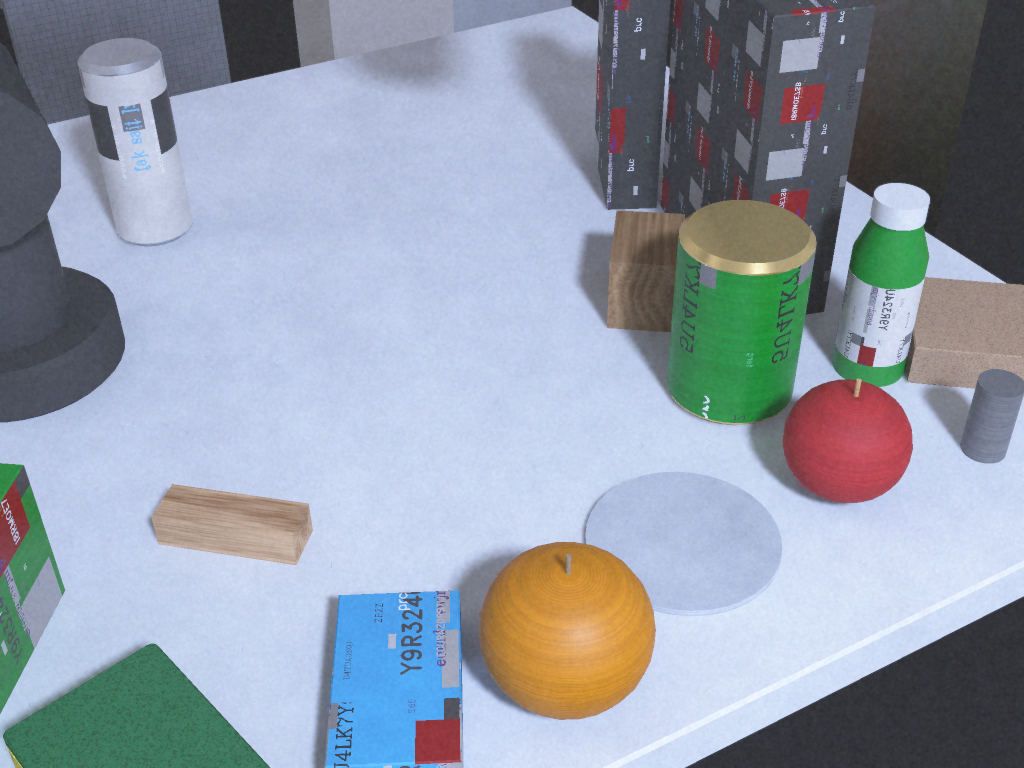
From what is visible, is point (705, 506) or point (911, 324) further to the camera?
point (911, 324)

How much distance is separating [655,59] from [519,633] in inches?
18.26

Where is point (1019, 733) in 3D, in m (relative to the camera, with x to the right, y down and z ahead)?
(0.677, 0.466, 1.697)

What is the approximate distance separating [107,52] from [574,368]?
36.8 cm

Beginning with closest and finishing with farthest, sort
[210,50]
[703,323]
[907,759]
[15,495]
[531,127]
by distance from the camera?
[15,495]
[703,323]
[531,127]
[907,759]
[210,50]

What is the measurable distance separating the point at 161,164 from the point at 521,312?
26.5 centimetres

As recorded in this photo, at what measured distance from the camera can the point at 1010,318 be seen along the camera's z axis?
76.6cm

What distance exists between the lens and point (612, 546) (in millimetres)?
650

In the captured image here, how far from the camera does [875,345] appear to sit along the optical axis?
2.426 feet

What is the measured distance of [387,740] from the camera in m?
0.537

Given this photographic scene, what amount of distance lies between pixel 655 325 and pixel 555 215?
0.512 feet

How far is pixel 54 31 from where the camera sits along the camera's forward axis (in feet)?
8.863

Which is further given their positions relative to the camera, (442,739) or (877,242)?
(877,242)

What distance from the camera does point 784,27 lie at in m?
0.689

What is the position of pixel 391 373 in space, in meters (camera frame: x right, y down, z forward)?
(-0.073, -0.006, 0.774)

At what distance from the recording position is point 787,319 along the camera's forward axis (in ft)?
2.259

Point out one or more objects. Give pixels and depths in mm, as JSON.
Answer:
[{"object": "coaster", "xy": [689, 541], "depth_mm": 653}, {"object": "bottle", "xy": [883, 287], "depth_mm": 715}]

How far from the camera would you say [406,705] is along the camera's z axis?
55.1cm
